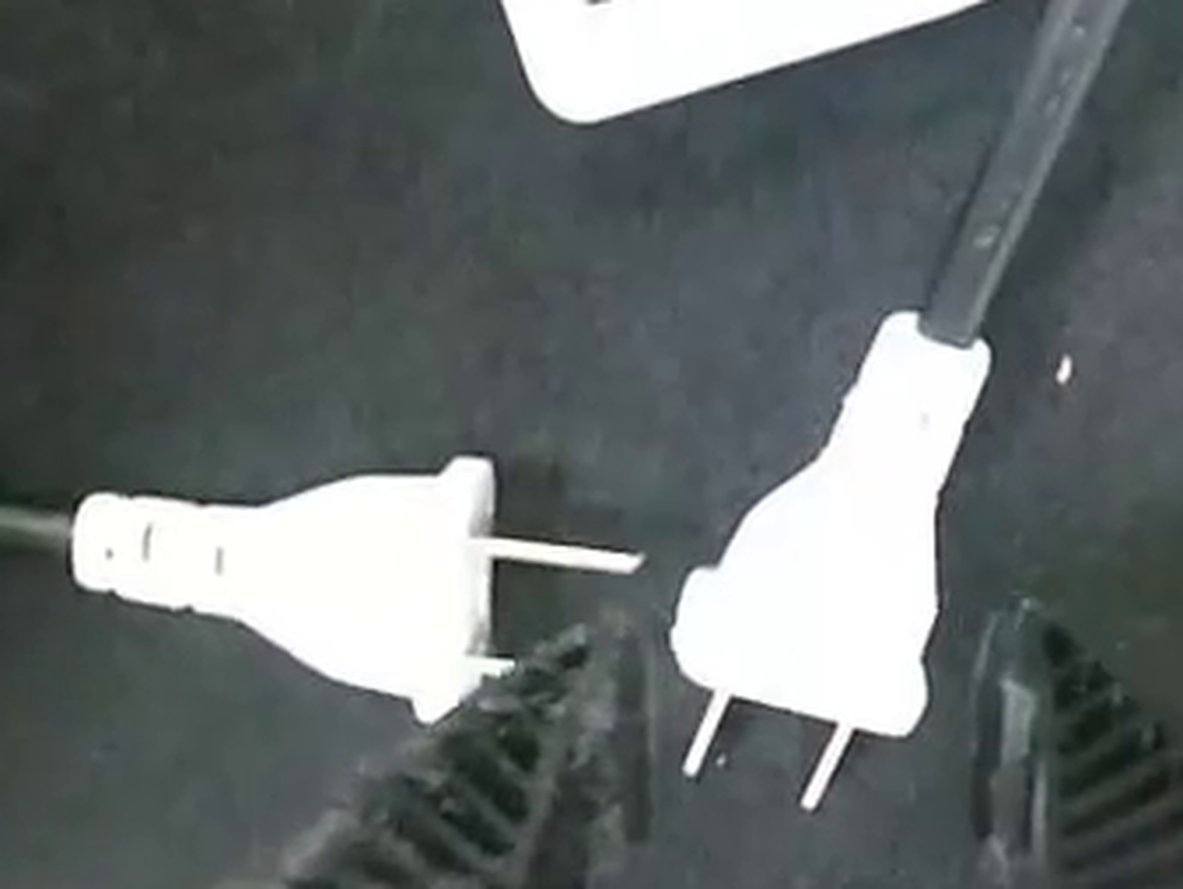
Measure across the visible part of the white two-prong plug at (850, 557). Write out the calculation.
Real span ≈ 1.9 cm
Opposite edges: (733, 536), (936, 574)
Span in pixels = √((936 − 733)² + (574 − 536)²) = 207 px
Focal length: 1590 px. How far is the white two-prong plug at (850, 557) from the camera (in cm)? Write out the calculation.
Depth = focal length × real span / span in pixels = 1590 × 1.9 / 207 = 14.6 cm
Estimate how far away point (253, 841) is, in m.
0.170
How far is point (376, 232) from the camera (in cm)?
14.4
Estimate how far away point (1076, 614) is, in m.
0.158
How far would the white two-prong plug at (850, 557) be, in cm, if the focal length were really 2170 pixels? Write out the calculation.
Depth = focal length × real span / span in pixels = 2170 × 1.9 / 207 = 19.9 cm
